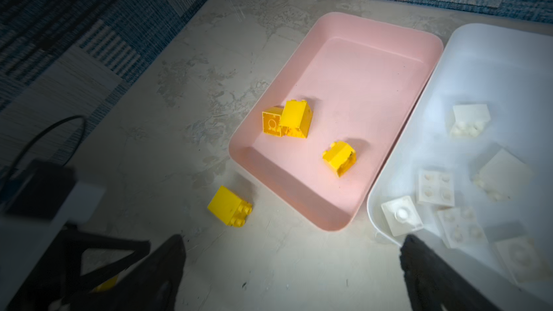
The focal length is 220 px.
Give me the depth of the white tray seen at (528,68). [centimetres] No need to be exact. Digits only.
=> 27
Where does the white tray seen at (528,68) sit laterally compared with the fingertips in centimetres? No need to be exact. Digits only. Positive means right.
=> +29
